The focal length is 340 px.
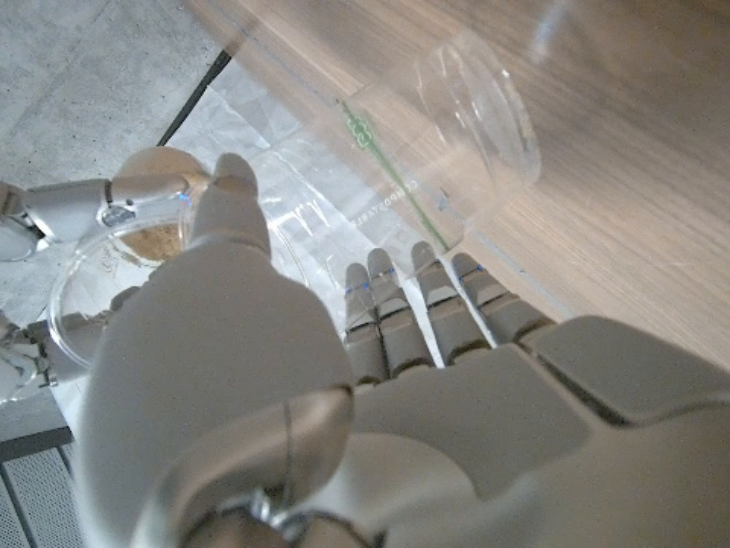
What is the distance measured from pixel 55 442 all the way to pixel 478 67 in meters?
1.954

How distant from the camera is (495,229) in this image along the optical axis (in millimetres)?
313

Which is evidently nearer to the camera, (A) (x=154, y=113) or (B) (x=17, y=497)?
(A) (x=154, y=113)

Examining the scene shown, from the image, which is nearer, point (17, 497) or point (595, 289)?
point (595, 289)

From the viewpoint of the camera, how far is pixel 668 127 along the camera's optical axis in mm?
116

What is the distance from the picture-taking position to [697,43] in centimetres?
9.3

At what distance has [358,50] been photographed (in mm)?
254

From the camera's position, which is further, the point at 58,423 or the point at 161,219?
the point at 58,423

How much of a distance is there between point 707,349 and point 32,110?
3.610ft

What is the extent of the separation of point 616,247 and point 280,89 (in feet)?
2.025

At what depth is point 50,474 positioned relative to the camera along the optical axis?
1.265 m

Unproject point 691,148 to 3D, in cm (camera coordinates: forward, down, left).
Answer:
(11.6, -3.8, -10.7)

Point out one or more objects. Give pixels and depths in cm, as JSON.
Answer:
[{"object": "sugar cup", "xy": [146, 229], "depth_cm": 16.0}]

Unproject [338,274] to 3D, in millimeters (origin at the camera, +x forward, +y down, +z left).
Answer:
(119, 0, 10)

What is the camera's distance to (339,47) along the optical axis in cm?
27.9

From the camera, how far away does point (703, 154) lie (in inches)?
4.46

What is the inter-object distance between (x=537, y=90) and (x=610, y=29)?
0.136 feet

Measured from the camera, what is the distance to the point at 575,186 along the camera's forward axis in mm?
177
